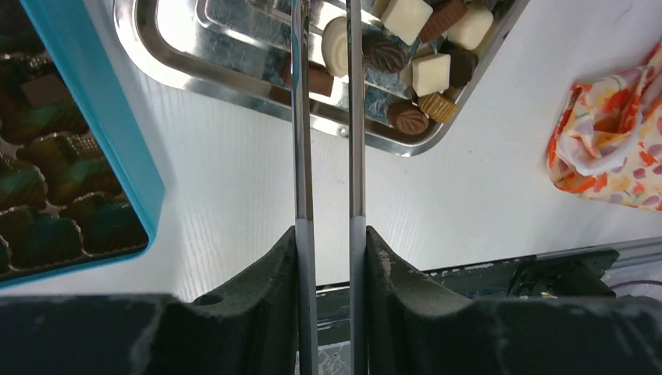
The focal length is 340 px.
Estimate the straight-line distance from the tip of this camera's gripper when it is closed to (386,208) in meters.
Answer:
0.21

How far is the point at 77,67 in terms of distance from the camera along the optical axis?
6.55 inches

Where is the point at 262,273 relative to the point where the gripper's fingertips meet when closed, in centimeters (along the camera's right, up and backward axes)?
(-1.8, -0.4, 5.9)

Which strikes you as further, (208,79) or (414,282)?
(208,79)

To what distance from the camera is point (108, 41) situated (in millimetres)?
206

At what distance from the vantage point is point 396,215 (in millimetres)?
361

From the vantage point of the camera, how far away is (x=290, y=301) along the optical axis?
0.10m

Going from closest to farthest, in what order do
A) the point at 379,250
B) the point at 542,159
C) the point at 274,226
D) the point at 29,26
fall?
the point at 379,250 < the point at 29,26 < the point at 274,226 < the point at 542,159

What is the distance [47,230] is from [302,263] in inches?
8.54

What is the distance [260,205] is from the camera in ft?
1.00

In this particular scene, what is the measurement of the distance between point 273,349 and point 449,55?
24.7cm

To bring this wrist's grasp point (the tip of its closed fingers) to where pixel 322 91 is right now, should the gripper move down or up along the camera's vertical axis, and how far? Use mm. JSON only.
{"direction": "up", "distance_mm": 88}

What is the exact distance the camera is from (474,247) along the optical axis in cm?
43.5

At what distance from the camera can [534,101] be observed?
12.76 inches

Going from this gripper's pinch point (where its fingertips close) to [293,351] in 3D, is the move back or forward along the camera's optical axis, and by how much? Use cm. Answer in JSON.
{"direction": "back", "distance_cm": 4.5}

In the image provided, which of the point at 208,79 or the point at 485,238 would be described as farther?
the point at 485,238

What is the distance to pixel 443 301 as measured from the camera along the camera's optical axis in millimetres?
67

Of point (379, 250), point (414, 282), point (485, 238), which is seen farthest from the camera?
point (485, 238)

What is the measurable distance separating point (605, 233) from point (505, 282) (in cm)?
17.2

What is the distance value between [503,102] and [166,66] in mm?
284

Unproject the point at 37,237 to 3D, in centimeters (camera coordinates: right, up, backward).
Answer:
(-20.1, -3.3, -22.5)

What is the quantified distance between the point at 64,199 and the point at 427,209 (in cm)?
31.5

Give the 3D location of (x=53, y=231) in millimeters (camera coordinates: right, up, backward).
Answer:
(-192, -29, -227)

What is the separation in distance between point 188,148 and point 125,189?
67 mm

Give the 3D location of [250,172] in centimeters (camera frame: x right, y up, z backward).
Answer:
(-7.2, 1.4, -28.4)

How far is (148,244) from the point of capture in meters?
0.23
